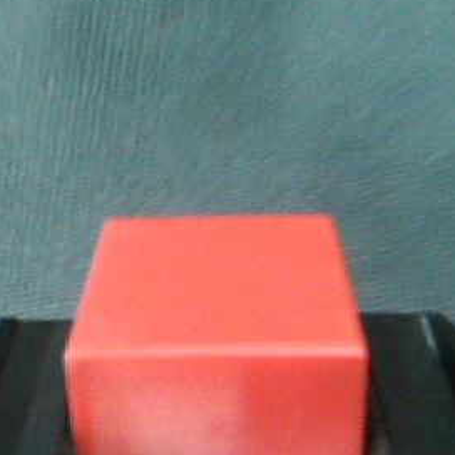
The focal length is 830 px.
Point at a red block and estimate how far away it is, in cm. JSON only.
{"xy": [216, 352], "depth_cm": 8.9}
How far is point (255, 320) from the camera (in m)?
0.093
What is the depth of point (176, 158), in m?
0.207
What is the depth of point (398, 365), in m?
0.098
